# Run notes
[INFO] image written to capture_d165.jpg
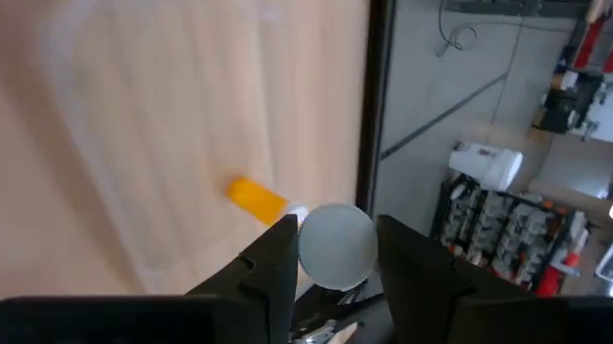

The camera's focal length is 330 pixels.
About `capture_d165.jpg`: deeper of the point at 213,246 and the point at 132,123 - the point at 213,246
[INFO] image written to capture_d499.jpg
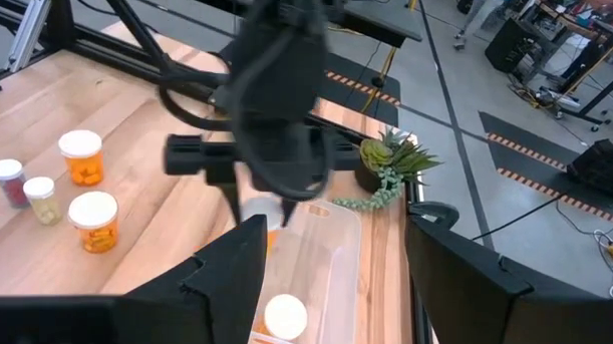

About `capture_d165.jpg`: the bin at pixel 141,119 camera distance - 189 mm
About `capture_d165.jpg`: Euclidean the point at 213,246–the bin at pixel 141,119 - 122 mm
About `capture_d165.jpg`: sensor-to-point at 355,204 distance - 435 mm
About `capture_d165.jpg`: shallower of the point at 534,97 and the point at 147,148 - the point at 147,148
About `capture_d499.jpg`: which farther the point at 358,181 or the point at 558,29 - the point at 558,29
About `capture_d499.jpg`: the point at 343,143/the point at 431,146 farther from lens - the point at 431,146
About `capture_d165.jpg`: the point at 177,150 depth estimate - 213 mm
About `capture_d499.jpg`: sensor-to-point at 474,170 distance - 2382 mm
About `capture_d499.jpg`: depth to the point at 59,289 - 353 mm
